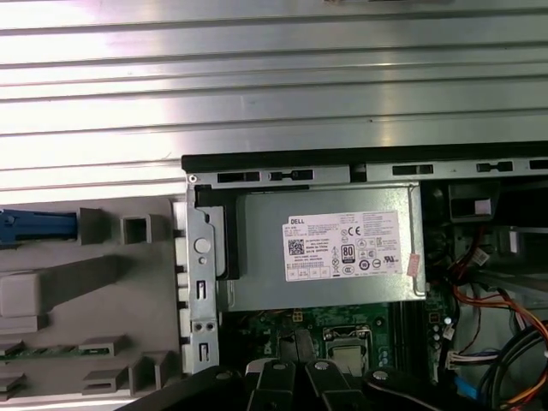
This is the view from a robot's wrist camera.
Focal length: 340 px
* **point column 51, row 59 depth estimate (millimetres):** 382
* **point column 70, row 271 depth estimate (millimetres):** 279
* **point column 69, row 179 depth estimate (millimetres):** 378
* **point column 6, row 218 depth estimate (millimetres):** 246
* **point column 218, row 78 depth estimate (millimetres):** 386
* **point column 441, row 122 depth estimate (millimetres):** 390
